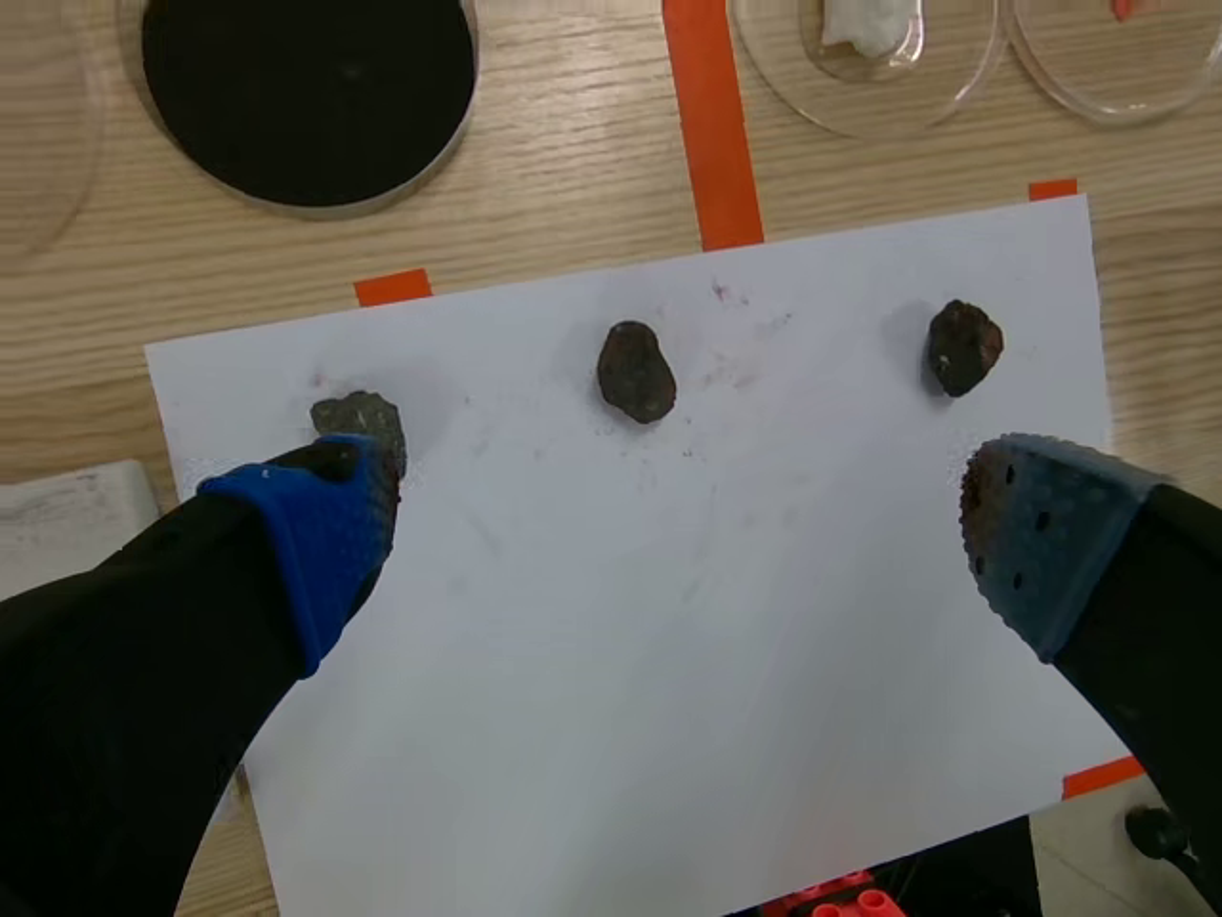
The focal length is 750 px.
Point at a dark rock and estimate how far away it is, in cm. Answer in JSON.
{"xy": [634, 373], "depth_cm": 20.9}
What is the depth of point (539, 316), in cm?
22.0
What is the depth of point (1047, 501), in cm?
9.3
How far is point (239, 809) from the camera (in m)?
0.210
